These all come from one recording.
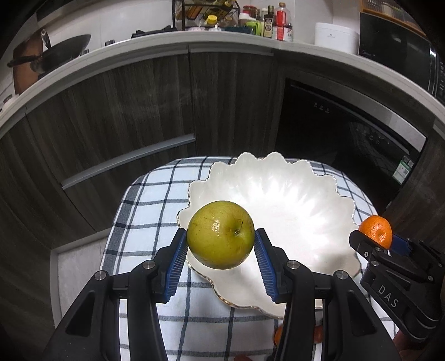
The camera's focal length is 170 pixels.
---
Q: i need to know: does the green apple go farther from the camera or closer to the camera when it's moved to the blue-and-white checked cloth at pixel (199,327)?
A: farther
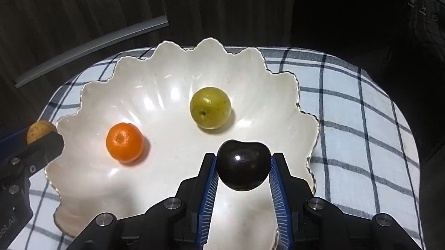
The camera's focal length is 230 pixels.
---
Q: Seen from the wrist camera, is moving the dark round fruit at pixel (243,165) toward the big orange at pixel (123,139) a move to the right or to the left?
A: left
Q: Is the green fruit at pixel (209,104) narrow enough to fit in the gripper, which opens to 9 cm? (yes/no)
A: Yes.
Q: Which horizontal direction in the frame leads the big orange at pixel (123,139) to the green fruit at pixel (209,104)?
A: right
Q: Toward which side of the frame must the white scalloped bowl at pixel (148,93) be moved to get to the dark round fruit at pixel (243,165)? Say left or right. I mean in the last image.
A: right
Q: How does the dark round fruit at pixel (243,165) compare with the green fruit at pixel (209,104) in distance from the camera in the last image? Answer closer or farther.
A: closer
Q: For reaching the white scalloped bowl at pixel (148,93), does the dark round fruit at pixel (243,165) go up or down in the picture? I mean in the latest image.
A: up
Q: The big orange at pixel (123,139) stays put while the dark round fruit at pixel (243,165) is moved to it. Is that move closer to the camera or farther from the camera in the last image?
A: farther
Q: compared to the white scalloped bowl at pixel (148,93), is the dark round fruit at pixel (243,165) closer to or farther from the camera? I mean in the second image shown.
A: closer
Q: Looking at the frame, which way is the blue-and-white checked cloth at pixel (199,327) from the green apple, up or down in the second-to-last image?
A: down
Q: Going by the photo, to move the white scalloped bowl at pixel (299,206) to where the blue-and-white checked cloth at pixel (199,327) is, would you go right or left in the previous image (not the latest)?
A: left
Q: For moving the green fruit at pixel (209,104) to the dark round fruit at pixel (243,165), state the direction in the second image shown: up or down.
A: down
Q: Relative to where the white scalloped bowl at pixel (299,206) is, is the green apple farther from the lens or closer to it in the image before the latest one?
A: closer
